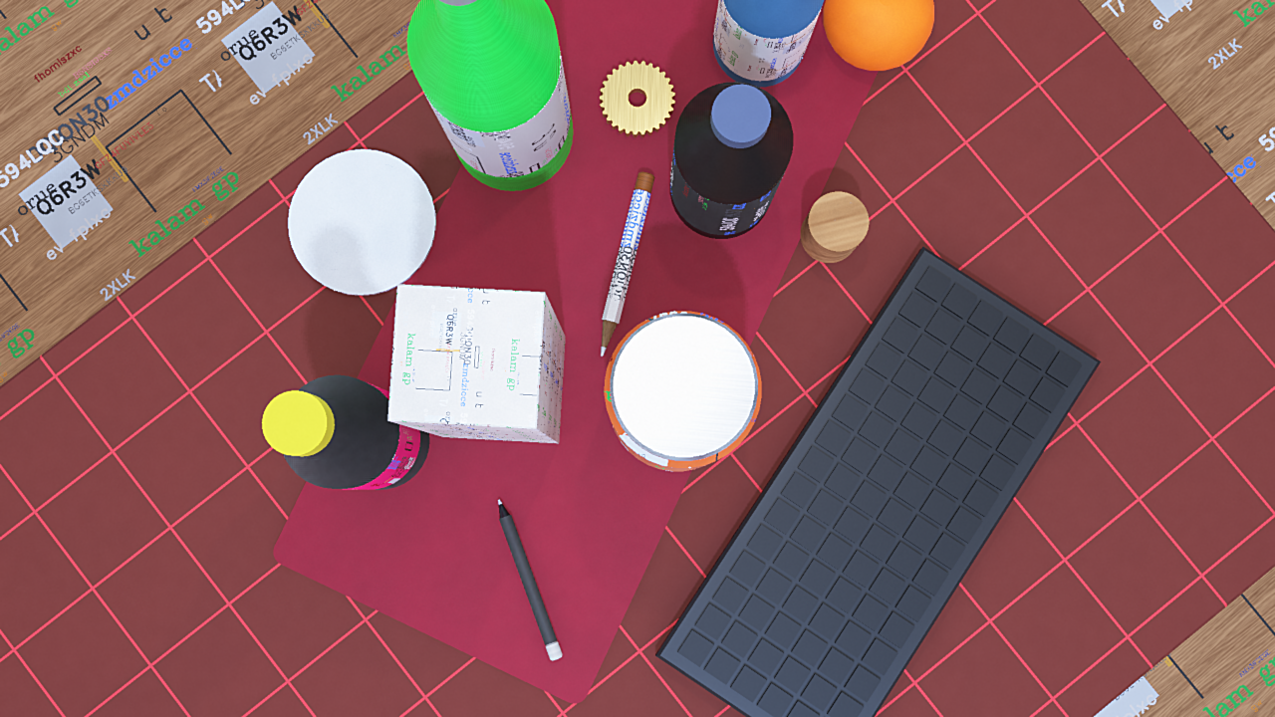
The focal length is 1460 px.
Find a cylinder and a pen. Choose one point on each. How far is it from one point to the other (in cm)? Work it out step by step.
Cylinder: at (834, 227), depth ≈ 87.6 cm
Pen: at (529, 584), depth ≈ 89.2 cm
Gap across the image ≈ 28.3 cm
Depth gap = 89.2 - 87.6 = 1.6 cm
Distance = √(gap across the image² + depth gap²) = √(28.3² + 1.6²) = 28.3 cm
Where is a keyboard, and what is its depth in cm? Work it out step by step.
Position in the image: (880, 502)
Edge pixels: (789, 451), (968, 568)
Size in the image = √((968 - 789)² + (568 - 451)²) = 214 px
Real size ≈ 12.9 cm
Distance from the camera = focal length · real size / size in the image = 1460 · 12.9 / 214 = 88.0 cm
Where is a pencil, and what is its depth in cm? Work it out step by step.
Position in the image: (626, 256)
Edge pixels: (601, 355), (647, 173)
Size in the image = √((647 - 601)² + (355 - 173)²) = 188 px
Real size ≈ 11.7 cm
Distance from the camera = focal length · real size / size in the image = 1460 · 11.7 / 188 = 90.9 cm
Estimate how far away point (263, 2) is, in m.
1.802
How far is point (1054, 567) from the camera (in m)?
0.903
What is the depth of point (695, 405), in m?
0.767
